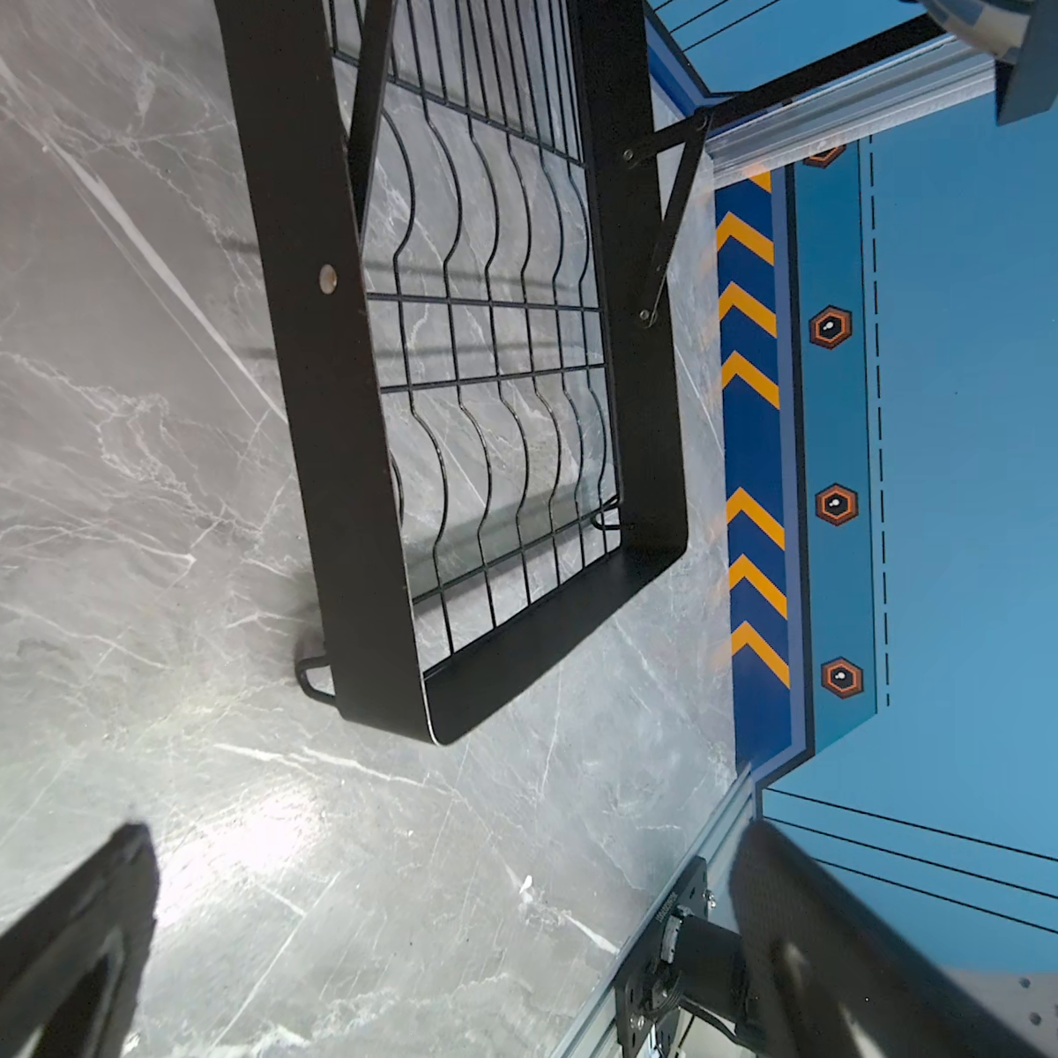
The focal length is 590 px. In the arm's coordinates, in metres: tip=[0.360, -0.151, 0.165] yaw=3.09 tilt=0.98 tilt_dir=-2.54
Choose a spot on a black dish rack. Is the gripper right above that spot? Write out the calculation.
Black dish rack: at (520, 248)
Where the gripper would land: (99, 705)
Offset right in the image ≈ 0.235 m
Offset up in the image ≈ 0.228 m
Image right, in the arm's axes = (cos(yaw), sin(yaw)) = (cos(3.09), sin(3.09)) = (-0.999, 0.052)
Image up, in the arm's axes = (-sin(yaw), cos(yaw)) = (-0.052, -0.999)
Move = offset right × image right + offset up × image up = 0.235 × (-0.999, 0.052) + 0.228 × (-0.052, -0.999) = (-0.247, -0.216) m
New position = tip + move = (0.360, -0.151) + (-0.247, -0.216) = (0.113, -0.367) m
Distance to move = √((-0.247)² + (-0.216)²) = 0.328 m
Lined up (within 0.02 m)? 0.328 ≥ 0.02, so no
